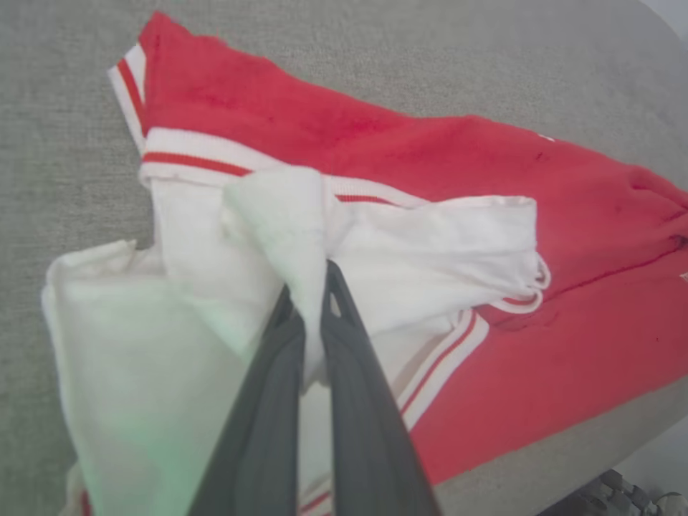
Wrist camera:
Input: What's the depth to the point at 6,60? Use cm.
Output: 12.2 centimetres
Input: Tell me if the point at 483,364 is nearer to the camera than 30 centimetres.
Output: Yes
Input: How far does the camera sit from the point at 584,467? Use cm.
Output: 20.0 centimetres
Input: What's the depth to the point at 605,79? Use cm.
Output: 29.0 centimetres
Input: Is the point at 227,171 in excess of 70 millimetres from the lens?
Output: Yes
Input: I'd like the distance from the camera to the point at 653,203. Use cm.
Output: 24.8 centimetres
